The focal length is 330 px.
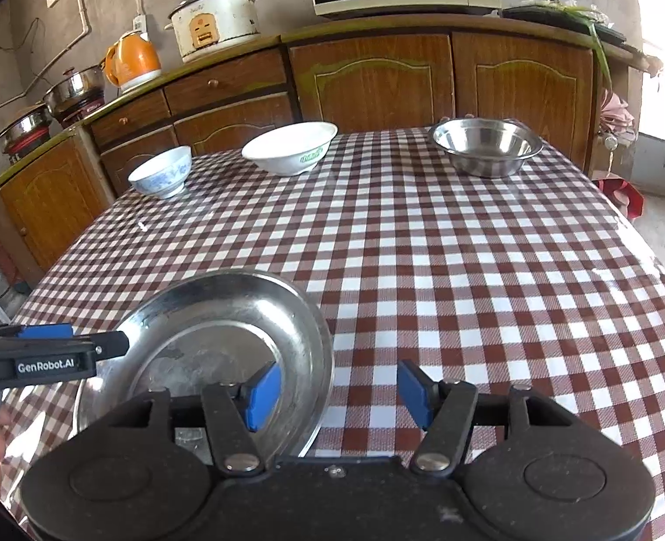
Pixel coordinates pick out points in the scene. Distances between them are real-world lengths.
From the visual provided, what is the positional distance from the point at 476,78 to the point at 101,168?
1.21m

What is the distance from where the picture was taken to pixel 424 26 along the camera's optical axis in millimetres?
540

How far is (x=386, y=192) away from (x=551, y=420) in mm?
360

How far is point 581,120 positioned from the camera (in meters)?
0.56

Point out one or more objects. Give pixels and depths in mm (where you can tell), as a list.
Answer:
- steel bowl [486,151]
- rice cooker [213,22]: 680 mm
- blue-patterned bowl [160,172]: 469 mm
- orange kettle [132,61]: 769 mm
- white bowl [291,151]
- steel plate [213,314]

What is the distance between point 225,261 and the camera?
340 mm

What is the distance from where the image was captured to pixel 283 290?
0.21 m

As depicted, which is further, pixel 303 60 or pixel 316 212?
pixel 303 60

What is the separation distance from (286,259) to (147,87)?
0.82 metres

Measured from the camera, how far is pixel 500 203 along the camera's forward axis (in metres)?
0.34

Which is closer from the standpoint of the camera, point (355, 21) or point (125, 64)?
point (355, 21)

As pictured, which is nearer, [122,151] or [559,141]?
[559,141]

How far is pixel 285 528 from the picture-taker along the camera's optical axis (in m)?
0.04

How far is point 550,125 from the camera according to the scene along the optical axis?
0.60 m

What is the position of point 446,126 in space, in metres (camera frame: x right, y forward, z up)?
(0.176, 0.450, 0.226)

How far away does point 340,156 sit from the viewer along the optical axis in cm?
51.2

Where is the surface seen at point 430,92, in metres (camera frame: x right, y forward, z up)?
(0.220, 0.637, 0.408)

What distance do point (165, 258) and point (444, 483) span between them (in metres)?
0.40
